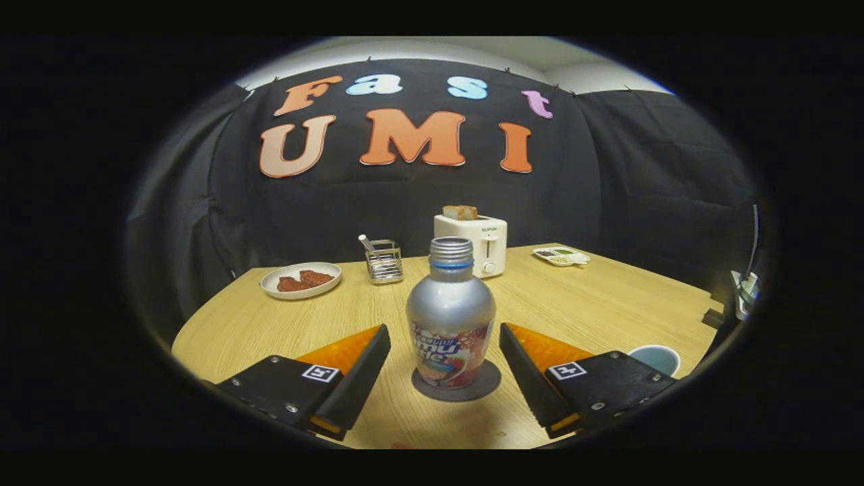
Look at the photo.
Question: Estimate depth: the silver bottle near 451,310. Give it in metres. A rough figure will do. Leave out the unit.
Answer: 0.14

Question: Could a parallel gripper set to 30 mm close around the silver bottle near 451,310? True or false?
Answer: False

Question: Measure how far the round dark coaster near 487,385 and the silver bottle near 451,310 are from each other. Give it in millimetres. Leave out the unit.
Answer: 120

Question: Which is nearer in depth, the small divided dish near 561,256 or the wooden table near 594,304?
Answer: wooden table

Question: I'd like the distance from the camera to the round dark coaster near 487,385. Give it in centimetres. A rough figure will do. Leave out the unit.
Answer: 18

